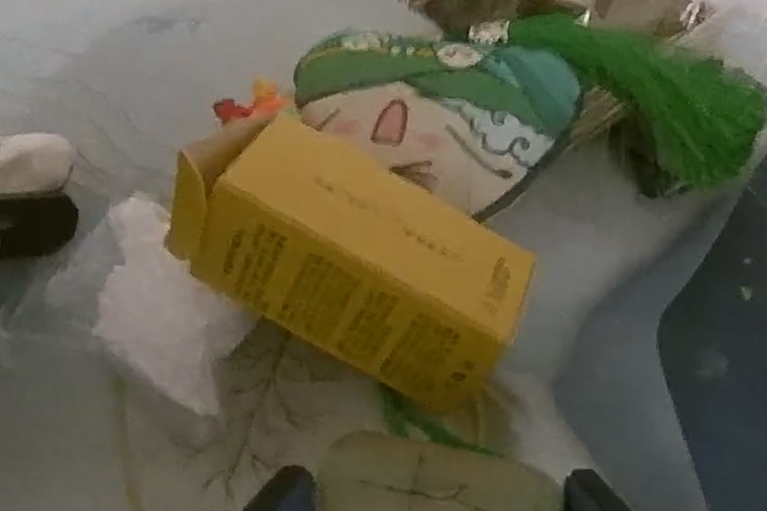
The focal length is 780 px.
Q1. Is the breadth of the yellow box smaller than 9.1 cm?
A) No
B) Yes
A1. B

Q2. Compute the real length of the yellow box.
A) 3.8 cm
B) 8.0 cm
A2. B

